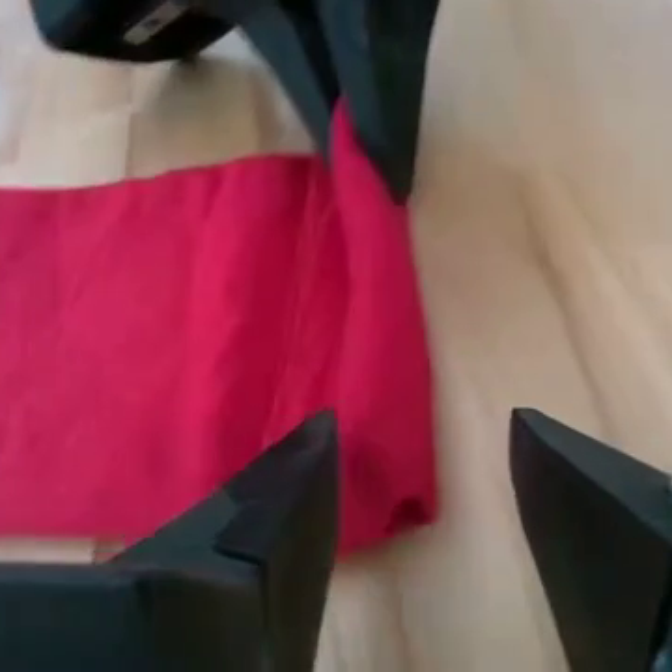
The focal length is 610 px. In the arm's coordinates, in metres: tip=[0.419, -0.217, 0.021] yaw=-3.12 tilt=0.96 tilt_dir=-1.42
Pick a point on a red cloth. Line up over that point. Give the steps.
Red cloth: pixel (51, 351)
Spot straight below the gripper: (439, 502)
Offset right in the picture ≈ -0.111 m
Offset up in the picture ≈ 0.051 m
Picture right, in the arm's axes = (cos(yaw), sin(yaw)) = (cos(-3.12), sin(-3.12)) = (-1.000, -0.022)
Picture up, in the arm's axes = (-sin(yaw), cos(yaw)) = (0.022, -1.000)
Move = offset right × picture right + offset up × picture up = -0.111 × (-1.000, -0.022) + 0.051 × (0.022, -1.000) = (0.112, -0.049) m
Target = tip + move = (0.419, -0.217) + (0.112, -0.049) = (0.531, -0.266) m
Length of the move = √(0.112² + (-0.049)²) = 0.122 m
Lined up before the move (within 0.02 m)? 0.122 ≥ 0.02, so no
